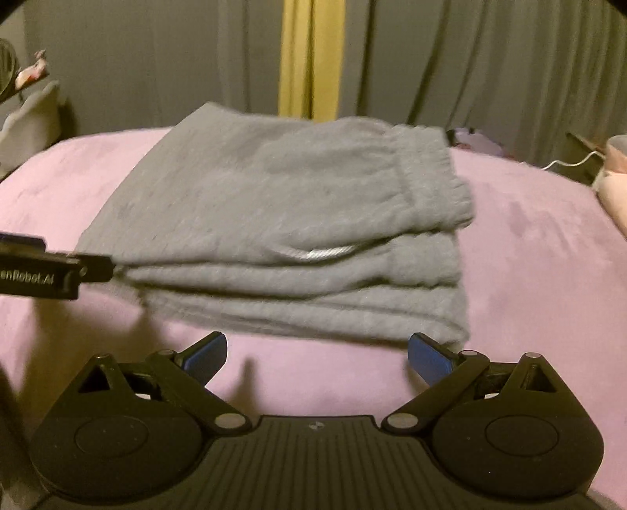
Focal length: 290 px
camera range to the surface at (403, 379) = 15.5 centimetres
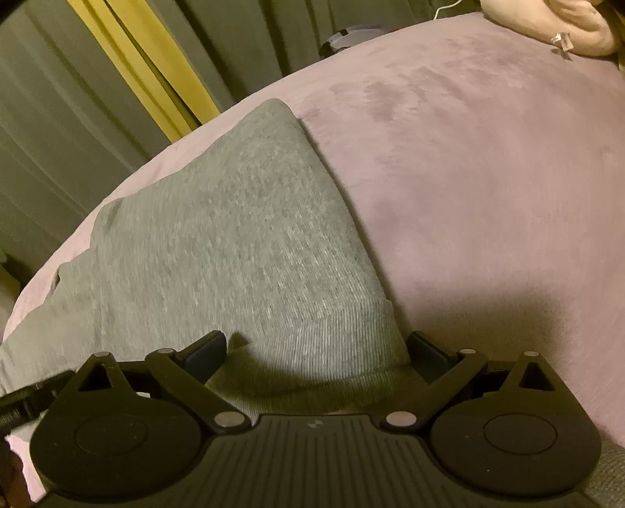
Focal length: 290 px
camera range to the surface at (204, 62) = 69.7 centimetres
